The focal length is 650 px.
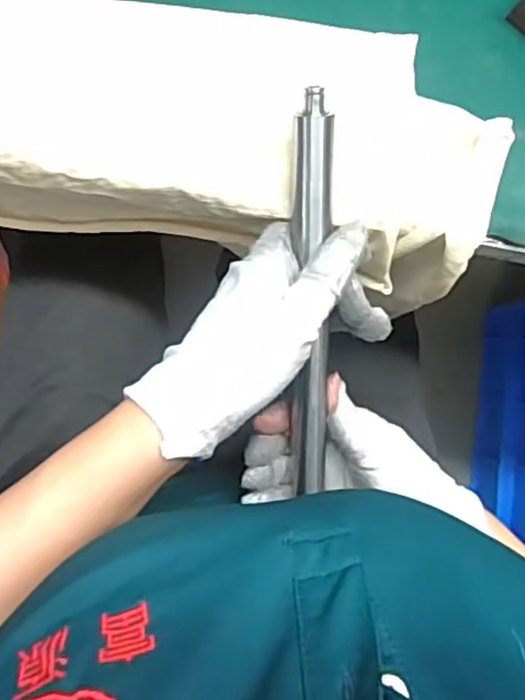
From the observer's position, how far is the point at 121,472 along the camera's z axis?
0.926 ft

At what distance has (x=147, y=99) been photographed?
308mm

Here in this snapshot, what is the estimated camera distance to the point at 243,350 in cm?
29.3

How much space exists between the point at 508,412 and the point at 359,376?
56.6 centimetres

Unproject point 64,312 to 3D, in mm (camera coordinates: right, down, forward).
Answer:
(-134, -28, 431)

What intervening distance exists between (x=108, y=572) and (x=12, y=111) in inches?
8.23

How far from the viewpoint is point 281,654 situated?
0.214 meters

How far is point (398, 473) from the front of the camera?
0.378m

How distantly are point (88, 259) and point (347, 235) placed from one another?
0.204 m

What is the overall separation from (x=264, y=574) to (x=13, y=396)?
10.52 inches

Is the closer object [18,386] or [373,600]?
[373,600]

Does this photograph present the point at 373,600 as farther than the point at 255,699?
Yes

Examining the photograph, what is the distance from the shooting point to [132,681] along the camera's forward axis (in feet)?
0.666

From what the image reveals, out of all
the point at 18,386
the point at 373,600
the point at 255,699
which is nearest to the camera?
the point at 255,699

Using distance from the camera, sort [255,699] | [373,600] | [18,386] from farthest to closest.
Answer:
[18,386]
[373,600]
[255,699]

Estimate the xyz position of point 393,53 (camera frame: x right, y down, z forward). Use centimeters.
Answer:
(6.7, -15.3, 31.8)

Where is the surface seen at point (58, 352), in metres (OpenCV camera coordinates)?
(-0.138, -0.001, 0.435)

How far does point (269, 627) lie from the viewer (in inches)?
8.71

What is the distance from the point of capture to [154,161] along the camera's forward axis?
307 mm

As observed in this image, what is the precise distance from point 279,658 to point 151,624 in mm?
41

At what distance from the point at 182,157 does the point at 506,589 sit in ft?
0.747

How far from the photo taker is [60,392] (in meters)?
0.436
